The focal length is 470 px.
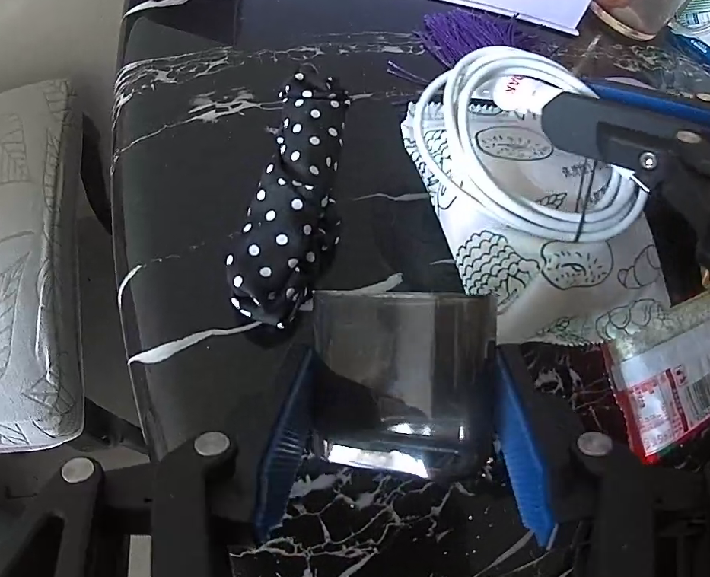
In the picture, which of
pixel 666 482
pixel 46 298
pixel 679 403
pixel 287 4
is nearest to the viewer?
pixel 666 482

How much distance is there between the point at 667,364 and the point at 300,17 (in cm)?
23.9

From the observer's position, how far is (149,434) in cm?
13.3

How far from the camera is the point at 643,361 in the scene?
0.152 metres

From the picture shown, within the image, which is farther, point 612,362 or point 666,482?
point 612,362

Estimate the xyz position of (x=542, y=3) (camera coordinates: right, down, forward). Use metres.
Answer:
(0.115, -0.177, 0.237)

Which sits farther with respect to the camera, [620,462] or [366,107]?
[366,107]

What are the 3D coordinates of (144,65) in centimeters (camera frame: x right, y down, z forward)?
(-10.2, -10.0, 18.6)

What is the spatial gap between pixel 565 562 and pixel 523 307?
0.093 meters

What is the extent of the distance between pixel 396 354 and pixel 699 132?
10.5 centimetres

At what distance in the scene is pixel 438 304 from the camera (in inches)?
4.20

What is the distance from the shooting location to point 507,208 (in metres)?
0.143

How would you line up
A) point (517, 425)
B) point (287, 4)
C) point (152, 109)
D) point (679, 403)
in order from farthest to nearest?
point (287, 4) > point (152, 109) > point (679, 403) > point (517, 425)

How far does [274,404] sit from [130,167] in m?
0.123

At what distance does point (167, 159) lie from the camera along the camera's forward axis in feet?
0.551

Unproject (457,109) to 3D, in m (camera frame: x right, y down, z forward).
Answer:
(0.034, -0.059, 0.145)

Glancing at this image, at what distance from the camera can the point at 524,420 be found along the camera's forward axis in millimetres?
85

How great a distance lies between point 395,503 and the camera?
0.435 feet

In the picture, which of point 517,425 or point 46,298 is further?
point 46,298

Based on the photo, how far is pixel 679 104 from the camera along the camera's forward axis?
0.354 ft

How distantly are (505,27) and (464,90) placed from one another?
0.464ft

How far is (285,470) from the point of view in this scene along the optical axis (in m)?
0.087
